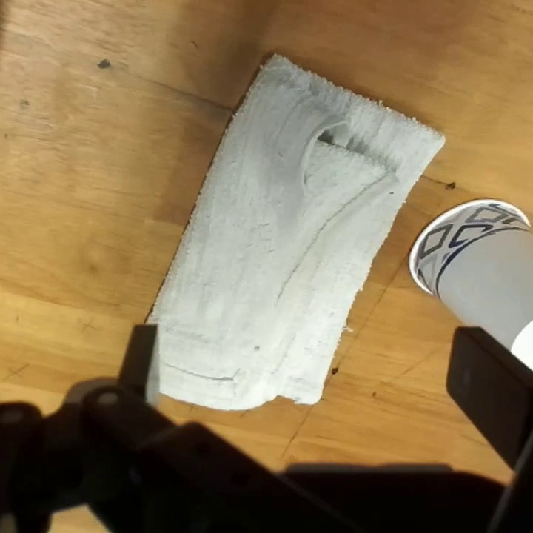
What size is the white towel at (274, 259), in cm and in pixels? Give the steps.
Actual span ≈ 22.0 cm
Opposite edges: (204, 405), (355, 95)
Span in pixels = √((355 - 204)² + (405 - 95)²) = 345 px
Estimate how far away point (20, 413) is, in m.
0.108
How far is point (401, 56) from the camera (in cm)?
28.6
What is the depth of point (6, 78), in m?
0.278
